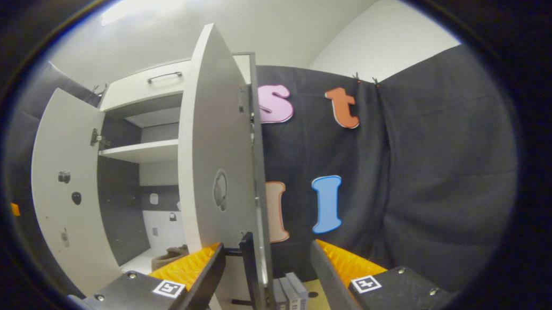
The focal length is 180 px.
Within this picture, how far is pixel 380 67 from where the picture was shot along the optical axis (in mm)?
1190

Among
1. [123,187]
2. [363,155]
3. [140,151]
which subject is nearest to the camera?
[140,151]

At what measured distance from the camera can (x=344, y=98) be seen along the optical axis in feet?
2.866

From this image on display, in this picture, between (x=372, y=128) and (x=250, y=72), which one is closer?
(x=250, y=72)

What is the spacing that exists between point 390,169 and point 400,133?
234mm

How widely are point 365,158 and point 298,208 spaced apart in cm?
45.7

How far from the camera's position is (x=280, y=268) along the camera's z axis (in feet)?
2.128

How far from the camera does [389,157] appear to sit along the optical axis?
830mm

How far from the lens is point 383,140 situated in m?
0.842

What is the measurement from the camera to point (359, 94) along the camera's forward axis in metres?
0.918

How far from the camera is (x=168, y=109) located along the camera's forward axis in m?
0.477

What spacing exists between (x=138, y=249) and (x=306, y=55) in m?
3.208

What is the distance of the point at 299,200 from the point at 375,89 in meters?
0.982

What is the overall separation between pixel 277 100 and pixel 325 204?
592 mm

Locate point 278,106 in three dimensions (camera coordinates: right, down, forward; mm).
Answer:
(14, -262, 779)

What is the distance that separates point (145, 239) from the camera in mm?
505

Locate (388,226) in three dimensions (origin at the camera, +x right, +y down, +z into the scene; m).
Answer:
(0.638, 0.421, 0.731)

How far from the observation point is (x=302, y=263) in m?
0.669

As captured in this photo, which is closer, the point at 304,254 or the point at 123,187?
the point at 123,187

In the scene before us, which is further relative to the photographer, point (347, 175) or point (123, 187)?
point (347, 175)

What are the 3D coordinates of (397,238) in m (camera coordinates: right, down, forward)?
(0.669, 0.472, 0.645)

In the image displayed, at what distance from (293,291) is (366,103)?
111.3cm

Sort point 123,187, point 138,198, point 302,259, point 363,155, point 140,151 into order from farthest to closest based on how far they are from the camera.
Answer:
point 363,155 > point 302,259 > point 138,198 > point 123,187 > point 140,151
